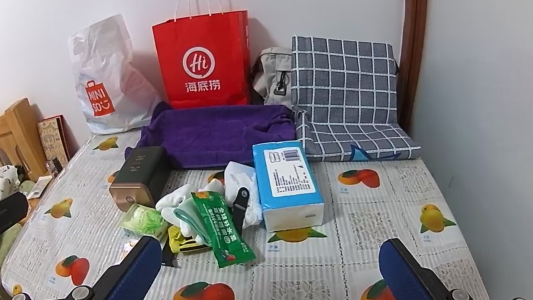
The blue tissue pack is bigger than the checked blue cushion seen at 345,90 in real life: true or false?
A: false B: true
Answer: A
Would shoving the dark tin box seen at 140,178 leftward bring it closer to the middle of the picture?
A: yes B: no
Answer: B
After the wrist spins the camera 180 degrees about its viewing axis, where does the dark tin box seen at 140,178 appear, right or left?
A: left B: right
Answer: B
